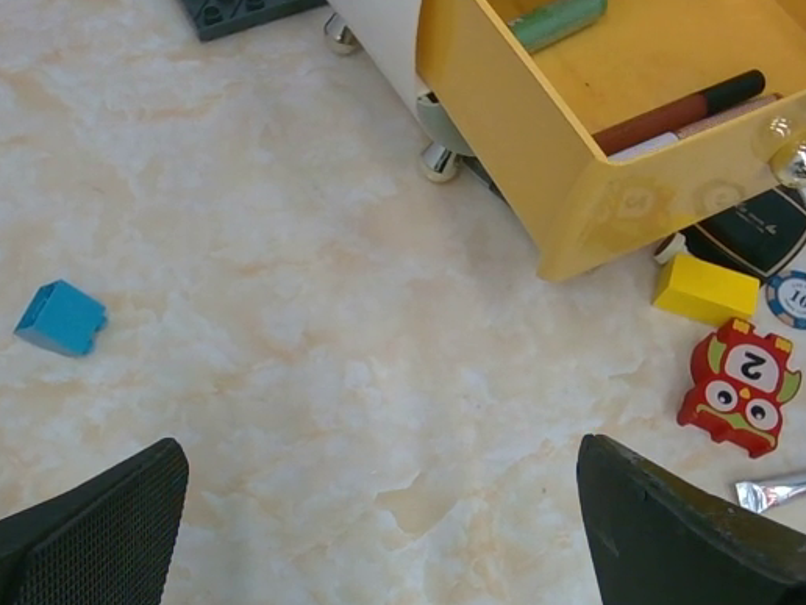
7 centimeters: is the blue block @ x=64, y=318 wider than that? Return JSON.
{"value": false}
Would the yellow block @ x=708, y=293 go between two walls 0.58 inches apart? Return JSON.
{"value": false}
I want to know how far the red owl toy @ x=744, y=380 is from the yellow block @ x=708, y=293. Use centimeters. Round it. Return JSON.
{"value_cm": 5}
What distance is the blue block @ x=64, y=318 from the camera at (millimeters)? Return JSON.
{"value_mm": 363}
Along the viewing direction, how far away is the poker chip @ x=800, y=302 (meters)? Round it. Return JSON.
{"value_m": 0.41}
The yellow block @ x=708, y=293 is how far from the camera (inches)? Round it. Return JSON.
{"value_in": 15}
